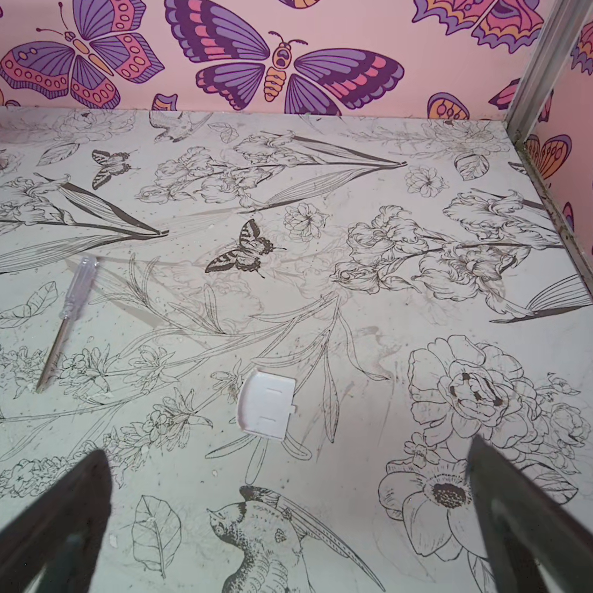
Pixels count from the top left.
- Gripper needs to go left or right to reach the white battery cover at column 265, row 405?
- left
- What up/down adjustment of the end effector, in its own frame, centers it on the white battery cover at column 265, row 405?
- down 15.0 cm
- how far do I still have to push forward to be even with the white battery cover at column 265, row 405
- about 16.0 cm
